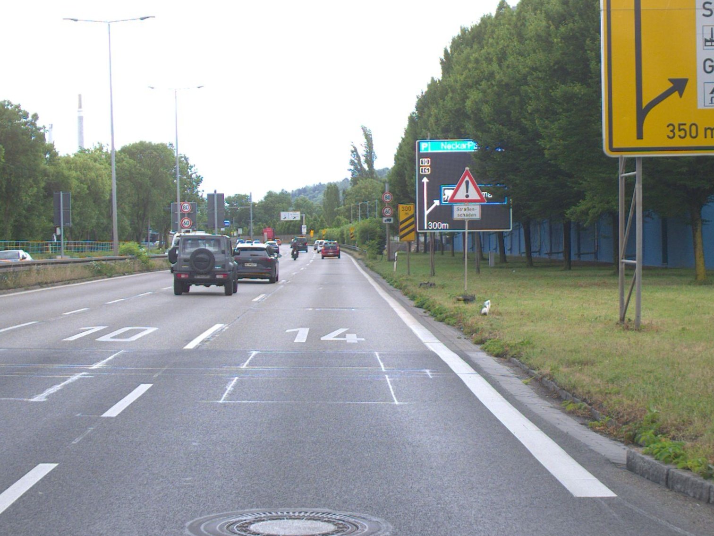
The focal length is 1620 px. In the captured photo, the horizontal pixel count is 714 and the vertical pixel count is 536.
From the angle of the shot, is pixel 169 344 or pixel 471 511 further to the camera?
pixel 169 344

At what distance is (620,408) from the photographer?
13.9 metres

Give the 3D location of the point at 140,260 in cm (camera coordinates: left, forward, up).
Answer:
(942, 7053, 32)

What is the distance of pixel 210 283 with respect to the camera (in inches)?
1739

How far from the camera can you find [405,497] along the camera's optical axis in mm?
9620

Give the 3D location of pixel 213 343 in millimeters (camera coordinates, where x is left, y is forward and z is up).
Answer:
(2055, 23095, -1066)

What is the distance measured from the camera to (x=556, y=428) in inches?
516

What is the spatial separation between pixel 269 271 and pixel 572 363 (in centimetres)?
3953

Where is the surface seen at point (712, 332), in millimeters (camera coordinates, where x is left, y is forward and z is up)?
(-4655, 21181, -840)

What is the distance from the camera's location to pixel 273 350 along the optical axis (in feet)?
72.2

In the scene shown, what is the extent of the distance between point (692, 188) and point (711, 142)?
21957mm

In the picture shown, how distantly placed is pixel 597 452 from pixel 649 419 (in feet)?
4.39

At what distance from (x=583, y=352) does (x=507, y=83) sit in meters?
38.6

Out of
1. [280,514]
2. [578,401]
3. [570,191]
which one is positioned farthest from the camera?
[570,191]

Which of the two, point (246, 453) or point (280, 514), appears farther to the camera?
point (246, 453)

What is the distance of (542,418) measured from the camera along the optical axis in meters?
13.9

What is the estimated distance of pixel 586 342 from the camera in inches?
832

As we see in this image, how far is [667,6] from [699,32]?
0.58m

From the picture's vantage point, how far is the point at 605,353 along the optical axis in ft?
63.2

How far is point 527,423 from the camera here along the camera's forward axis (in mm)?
13521

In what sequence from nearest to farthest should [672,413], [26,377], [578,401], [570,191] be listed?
[672,413] → [578,401] → [26,377] → [570,191]

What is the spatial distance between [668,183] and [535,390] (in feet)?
90.8

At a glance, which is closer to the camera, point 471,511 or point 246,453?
point 471,511
